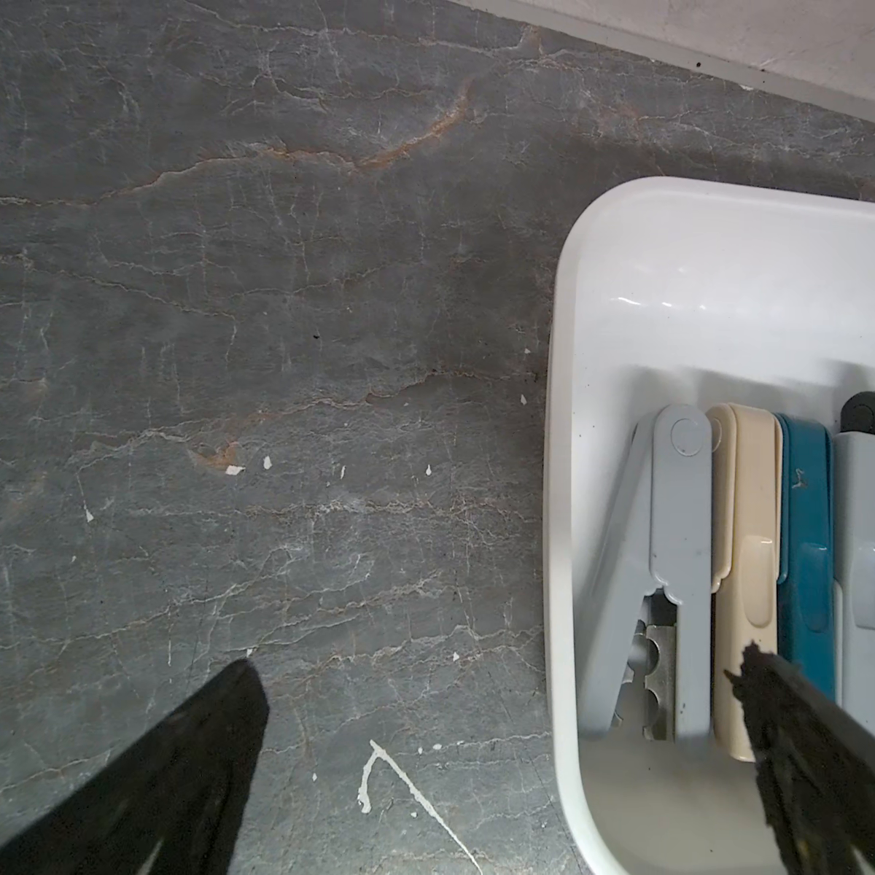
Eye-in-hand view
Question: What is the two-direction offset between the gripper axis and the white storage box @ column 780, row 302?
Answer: right by 151 mm, up by 20 mm

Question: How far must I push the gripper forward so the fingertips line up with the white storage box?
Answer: 204 mm

